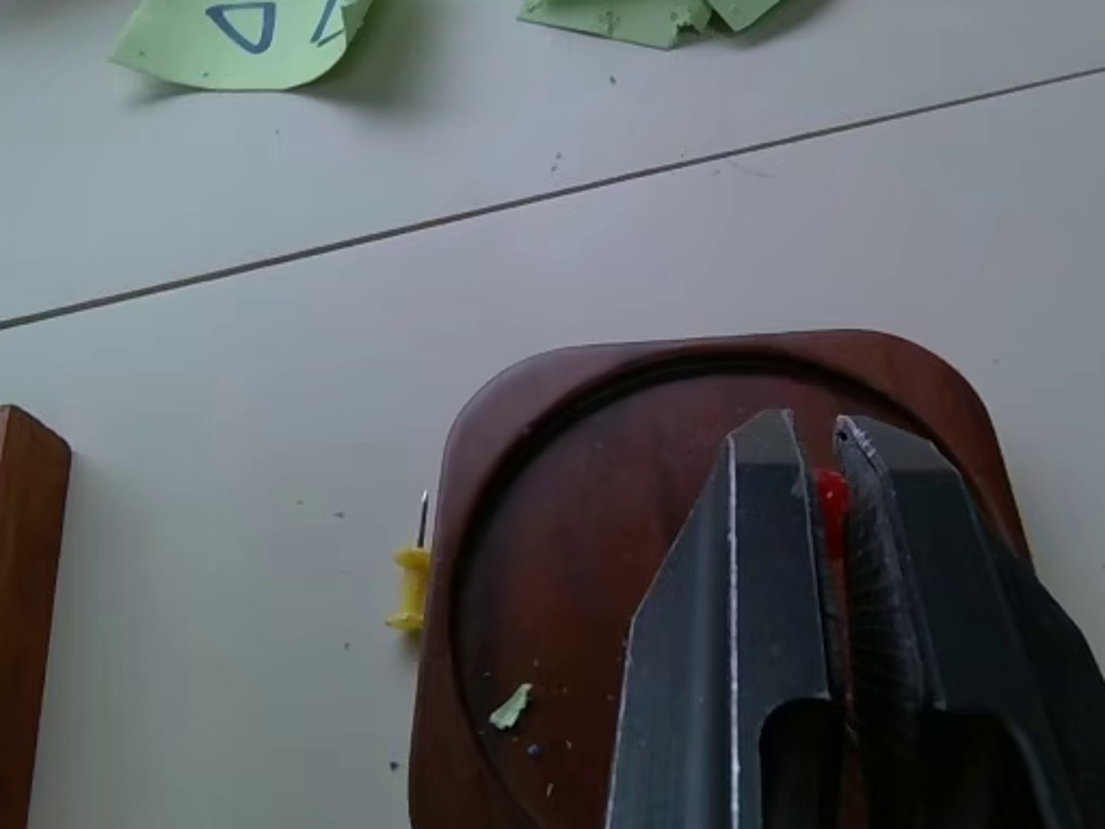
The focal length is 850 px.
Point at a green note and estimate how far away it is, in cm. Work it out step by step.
Location: (225, 18)
Edges: (140, 5), (362, 19)
Apparent span = √((362 − 140)² + (19 − 5)²) = 222 px
Physical span ≈ 6.1 cm
Depth = focal length × physical span ÷ apparent span = 850 × 6.1 ÷ 222 = 23.4 cm
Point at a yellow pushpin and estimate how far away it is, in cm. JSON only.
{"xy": [414, 559], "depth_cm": 14.2}
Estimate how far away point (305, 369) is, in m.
0.170
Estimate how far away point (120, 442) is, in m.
0.161
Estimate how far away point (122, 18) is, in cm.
23.6
